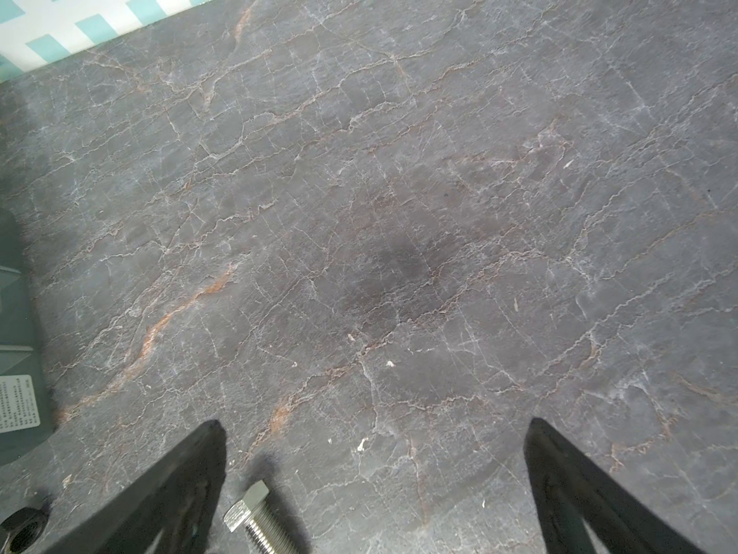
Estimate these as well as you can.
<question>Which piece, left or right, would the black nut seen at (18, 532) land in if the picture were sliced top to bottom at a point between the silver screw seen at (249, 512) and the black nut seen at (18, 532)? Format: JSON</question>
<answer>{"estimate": "left"}</answer>
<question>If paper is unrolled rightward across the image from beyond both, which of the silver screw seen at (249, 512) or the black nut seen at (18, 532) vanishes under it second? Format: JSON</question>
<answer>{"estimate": "the silver screw"}</answer>
